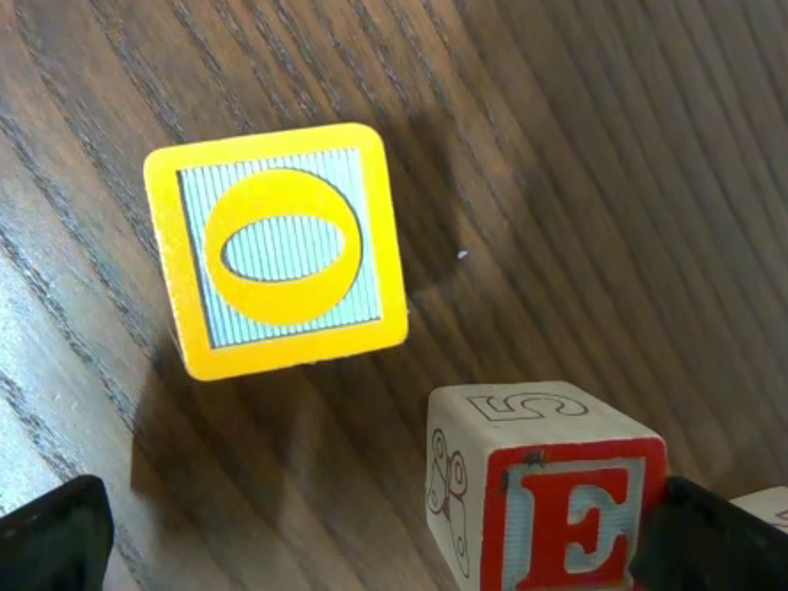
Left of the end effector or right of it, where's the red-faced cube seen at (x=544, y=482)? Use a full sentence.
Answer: From the hand's current position, the red-faced cube seen at (x=544, y=482) is to the right.
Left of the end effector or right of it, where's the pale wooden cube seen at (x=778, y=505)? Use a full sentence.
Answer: From the hand's current position, the pale wooden cube seen at (x=778, y=505) is to the right.
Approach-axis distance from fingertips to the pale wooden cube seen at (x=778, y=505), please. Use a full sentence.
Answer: Counting only the direction the gripper points, the pale wooden cube seen at (x=778, y=505) is ahead of the jaw tips by 2.2 centimeters.
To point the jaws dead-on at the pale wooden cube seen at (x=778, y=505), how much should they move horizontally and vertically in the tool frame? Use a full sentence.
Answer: The gripper should go 8.9 centimeters to the right and 2.1 centimeters down.
